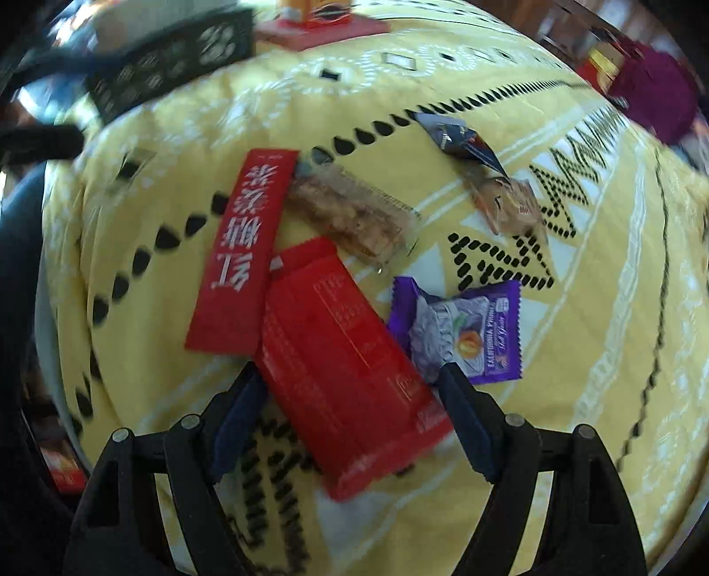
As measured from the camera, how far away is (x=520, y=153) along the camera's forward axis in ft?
0.63

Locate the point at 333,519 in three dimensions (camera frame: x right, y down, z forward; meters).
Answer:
(-0.009, 0.094, 0.086)

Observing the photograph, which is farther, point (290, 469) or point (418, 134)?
point (418, 134)

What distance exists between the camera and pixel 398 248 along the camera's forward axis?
0.14 m

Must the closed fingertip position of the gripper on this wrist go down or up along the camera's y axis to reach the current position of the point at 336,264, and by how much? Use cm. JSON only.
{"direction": "up", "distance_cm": 5.0}

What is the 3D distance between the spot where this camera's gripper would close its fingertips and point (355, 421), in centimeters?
3.9

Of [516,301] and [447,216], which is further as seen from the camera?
[447,216]

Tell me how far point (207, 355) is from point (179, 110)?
211 mm

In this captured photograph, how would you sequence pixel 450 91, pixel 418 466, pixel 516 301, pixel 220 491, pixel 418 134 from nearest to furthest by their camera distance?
pixel 220 491, pixel 418 466, pixel 516 301, pixel 418 134, pixel 450 91

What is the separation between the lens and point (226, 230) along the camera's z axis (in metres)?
0.12

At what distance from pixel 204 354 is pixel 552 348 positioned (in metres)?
0.18

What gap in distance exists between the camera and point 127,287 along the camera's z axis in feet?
0.33

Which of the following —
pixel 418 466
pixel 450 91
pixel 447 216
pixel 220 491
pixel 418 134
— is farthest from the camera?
pixel 450 91

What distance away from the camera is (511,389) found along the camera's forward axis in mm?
118

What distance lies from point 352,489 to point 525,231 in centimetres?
18.1

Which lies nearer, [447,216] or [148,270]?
[148,270]

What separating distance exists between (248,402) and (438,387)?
0.07m

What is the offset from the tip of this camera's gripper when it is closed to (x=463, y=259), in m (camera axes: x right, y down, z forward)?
(0.059, -0.056, 0.010)

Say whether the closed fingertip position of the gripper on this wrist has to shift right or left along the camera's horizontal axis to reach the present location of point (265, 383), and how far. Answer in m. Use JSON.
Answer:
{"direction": "left", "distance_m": 0.036}

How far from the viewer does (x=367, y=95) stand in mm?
183

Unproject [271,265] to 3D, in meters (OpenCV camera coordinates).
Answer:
(-0.036, -0.013, 0.116)

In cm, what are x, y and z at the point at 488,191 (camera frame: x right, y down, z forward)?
(9.2, -7.0, 15.9)

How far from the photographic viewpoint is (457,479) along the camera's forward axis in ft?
0.32

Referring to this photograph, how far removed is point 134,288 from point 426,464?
0.16m

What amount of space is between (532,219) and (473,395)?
14.6 centimetres

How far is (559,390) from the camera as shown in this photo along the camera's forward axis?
0.12m

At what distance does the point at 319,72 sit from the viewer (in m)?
0.19
